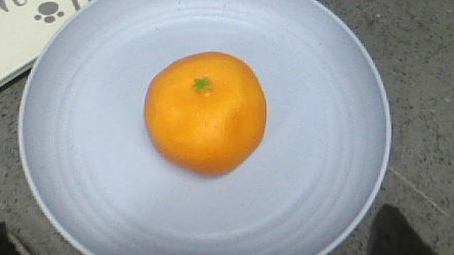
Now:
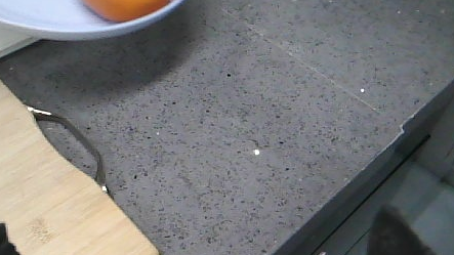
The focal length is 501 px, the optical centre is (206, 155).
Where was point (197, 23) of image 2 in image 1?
hidden
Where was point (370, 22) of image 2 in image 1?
[431, 49]
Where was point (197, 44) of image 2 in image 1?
hidden
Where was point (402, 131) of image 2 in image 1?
out of view
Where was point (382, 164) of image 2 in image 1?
out of view
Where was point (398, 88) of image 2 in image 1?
out of view
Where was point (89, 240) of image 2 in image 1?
out of view
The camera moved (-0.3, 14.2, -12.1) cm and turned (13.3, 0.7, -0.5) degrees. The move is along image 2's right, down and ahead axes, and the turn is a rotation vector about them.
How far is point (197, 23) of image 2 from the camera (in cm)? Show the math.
Match in image 1: hidden, so can't triangulate
Estimated depth ≈ 48.8 cm
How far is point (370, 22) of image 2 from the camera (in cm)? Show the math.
Match in image 1: (431, 49)
Lens distortion: small
With the camera's turn undone = (431, 49) rotated by (-13.3, -0.7, 0.5) degrees = (419, 169)
Parallax in y = 169 - 22 = 147 px
Pixels from centre = 169 - 155 = 14 px
Depth = (focal length × move down - pixels from centre × move ahead) / parallax = (501 × 14.2 - 14 × (-12.1)) / 147 = (7114.2 - (-169.4)) / 147 = 7283.6 / 147 = 49.5 cm
